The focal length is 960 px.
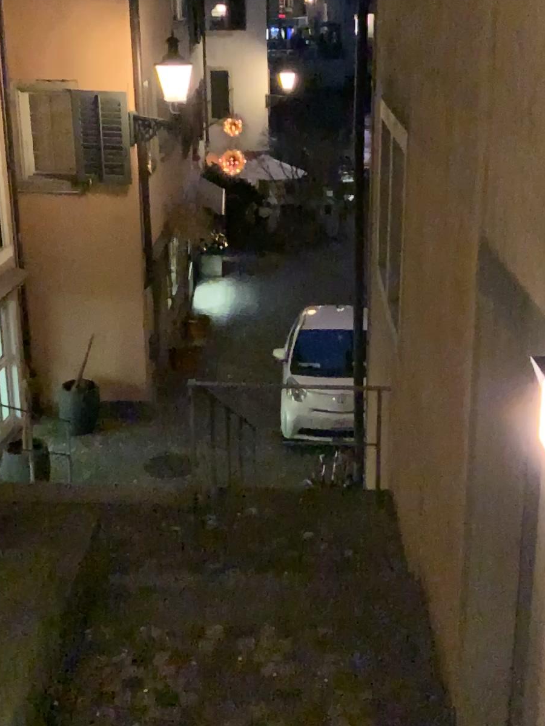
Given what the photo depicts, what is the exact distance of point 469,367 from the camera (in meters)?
3.81

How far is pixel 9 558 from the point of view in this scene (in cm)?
470

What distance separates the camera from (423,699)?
4.59 metres

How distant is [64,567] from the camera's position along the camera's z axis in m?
4.89

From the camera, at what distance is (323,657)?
16.1 ft

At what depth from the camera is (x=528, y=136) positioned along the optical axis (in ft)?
9.12

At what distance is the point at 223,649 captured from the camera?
498 centimetres

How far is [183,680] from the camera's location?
4.76m

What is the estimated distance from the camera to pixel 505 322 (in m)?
3.22
